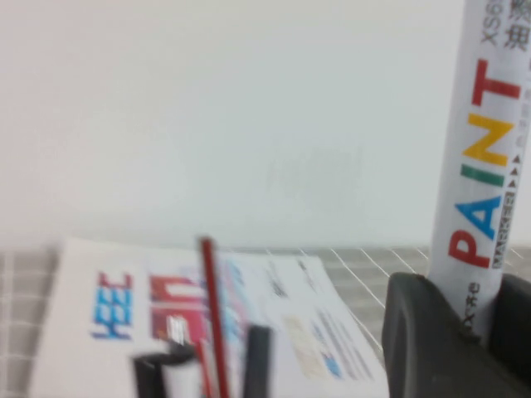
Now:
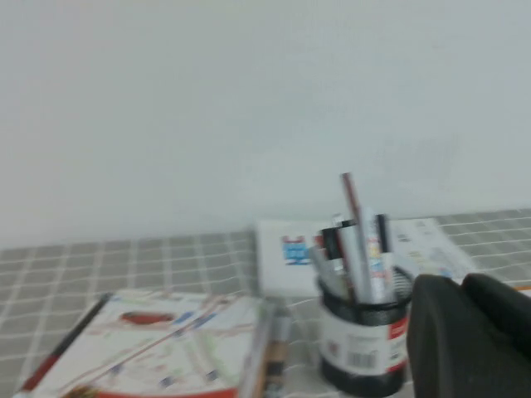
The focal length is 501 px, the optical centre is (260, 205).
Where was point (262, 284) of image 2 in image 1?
[34, 384]
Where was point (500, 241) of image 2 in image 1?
hidden
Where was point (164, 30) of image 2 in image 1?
out of view
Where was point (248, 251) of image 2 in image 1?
[35, 297]
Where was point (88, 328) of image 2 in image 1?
out of view
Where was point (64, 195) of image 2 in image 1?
out of view
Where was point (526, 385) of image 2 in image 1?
on the gripper
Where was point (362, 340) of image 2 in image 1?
out of view
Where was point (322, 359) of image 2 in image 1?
out of view
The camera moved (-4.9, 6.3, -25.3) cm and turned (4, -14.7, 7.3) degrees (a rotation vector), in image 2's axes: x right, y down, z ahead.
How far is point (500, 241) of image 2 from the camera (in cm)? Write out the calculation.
Same point in image 1: hidden, so can't triangulate
Estimated depth ≈ 72.6 cm
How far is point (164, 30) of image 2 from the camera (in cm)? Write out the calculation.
Same point in image 1: out of view, so can't triangulate
Estimated depth ≈ 65.3 cm
